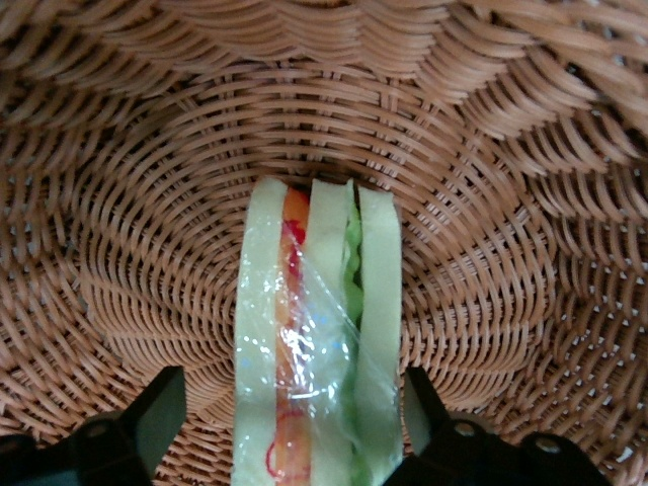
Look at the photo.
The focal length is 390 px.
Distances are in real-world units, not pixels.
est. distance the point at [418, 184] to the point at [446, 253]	3.3 cm.
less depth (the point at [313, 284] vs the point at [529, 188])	The point at [313, 284].
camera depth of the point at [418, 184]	14.2 cm.
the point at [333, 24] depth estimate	9.9 cm.
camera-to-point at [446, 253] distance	15.7 cm.
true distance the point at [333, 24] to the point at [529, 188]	8.8 cm.
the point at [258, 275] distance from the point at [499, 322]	11.3 cm.
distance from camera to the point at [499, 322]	17.3 cm.
